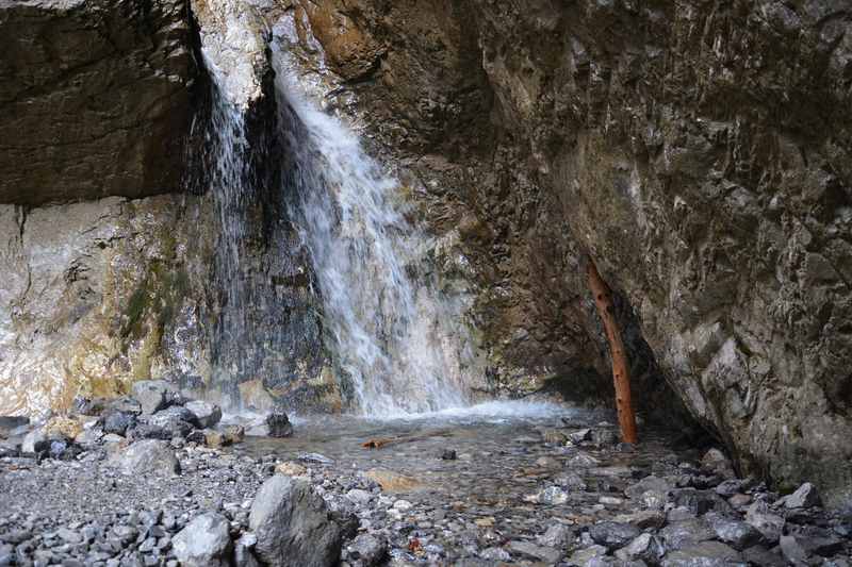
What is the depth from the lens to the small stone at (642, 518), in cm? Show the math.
Opposite edges: (614, 521), (665, 515)
True size across the line of sight ≈ 28.2 cm
Size in pixels = sqrt((665 - 614)^2 + (521 - 515)^2) = 51 px
Focal length ≈ 710 px
Distance from the camera = focal length * true size / size in pixels = 710 * 28.2 / 51 = 392.6 cm
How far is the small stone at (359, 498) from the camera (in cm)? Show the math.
Opposite edges: (346, 493), (373, 500)
True size across the line of sight ≈ 17.3 cm
Size in pixels = sqrt((373 - 346)^2 + (500 - 493)^2) = 28 px
Distance from the camera = focal length * true size / size in pixels = 710 * 17.3 / 28 = 438.7 cm
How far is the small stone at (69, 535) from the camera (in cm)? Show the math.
Opposite edges: (56, 533), (83, 538)
True size across the line of sight ≈ 12.0 cm
Size in pixels = sqrt((83 - 56)^2 + (538 - 533)^2) = 27 px
Distance from the camera = focal length * true size / size in pixels = 710 * 12.0 / 27 = 315.6 cm
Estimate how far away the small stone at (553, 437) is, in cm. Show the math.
Opposite edges: (541, 435), (569, 439)
True size across the line of sight ≈ 24.8 cm
Size in pixels = sqrt((569 - 541)^2 + (439 - 435)^2) = 28 px
Distance from the camera = focal length * true size / size in pixels = 710 * 24.8 / 28 = 628.9 cm
